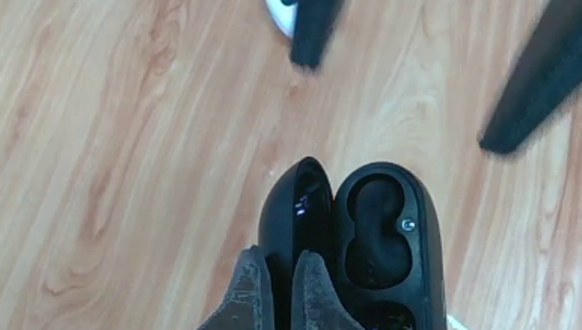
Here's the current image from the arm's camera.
How far does the lid located at (300,217) lie from the point of view of this shot?
147 mm from the camera.
the spot at pixel (409,229) vs the spot at pixel (492,195), which is further away
That's the spot at pixel (492,195).
The spot at pixel (388,271) or the spot at pixel (519,252), farther from camera?
The spot at pixel (519,252) is more distant.
Range to the spot at pixel (156,160)?
Depth: 448 mm.
Can you tell how far the spot at pixel (29,64) is from the camera?
It's roughly 480 mm from the lens.
